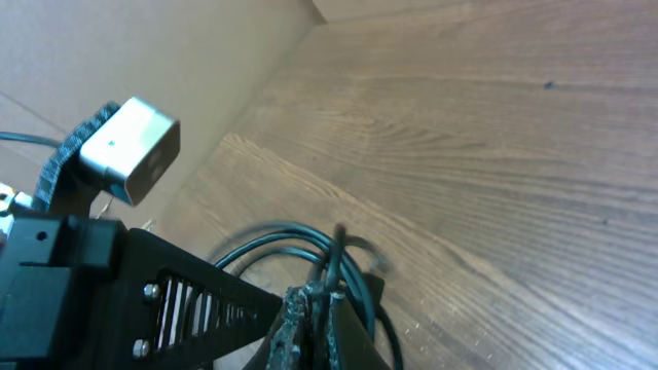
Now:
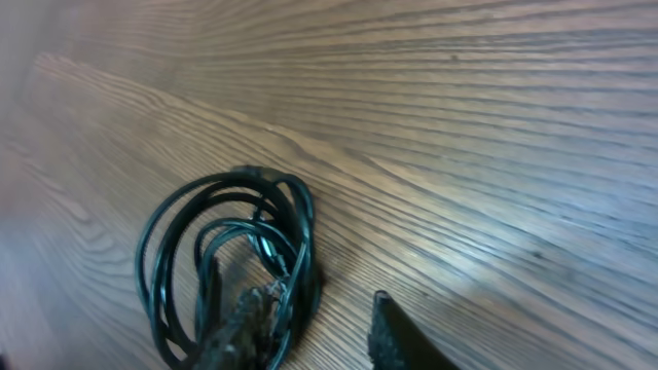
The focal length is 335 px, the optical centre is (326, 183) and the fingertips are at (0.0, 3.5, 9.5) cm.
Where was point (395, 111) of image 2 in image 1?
[549, 251]
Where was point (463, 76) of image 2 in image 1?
[613, 237]
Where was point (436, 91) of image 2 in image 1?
[588, 244]
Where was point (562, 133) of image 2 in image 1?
out of view
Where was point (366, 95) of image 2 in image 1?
[523, 232]
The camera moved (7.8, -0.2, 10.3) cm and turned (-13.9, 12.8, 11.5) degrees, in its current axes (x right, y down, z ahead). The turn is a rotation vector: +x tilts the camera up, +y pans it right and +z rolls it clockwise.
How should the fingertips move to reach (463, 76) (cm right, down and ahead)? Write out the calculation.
Match in image 1: (613, 237)
Lens distortion: small, but the parallax is too slight for a reliable depth
Estimated depth ~ 19.2 cm
Right of the camera = (x - centre x) * depth / focal length = (463 - 326) * 19.2 / 335 = 7.9 cm
Down from the camera = (y - centre y) * depth / focal length = (76 - 183) * 19.2 / 335 = -6.1 cm
Offset = (right, down, depth) - fingertips = (7.9, -6.1, 19.2) - (0.0, 3.5, 9.5) = (7.9, -9.6, 9.7) cm
Between the fingers? no
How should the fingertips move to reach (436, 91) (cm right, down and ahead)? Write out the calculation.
Match in image 1: (588, 244)
Lens distortion: too large to triangulate
Estimated depth ~ 19.8 cm
Right of the camera = (x - centre x) * depth / focal length = (436 - 326) * 19.8 / 335 = 6.5 cm
Down from the camera = (y - centre y) * depth / focal length = (91 - 183) * 19.8 / 335 = -5.4 cm
Offset = (right, down, depth) - fingertips = (6.5, -5.4, 19.8) - (0.0, 3.5, 9.5) = (6.5, -8.9, 10.3) cm
Between the fingers? no
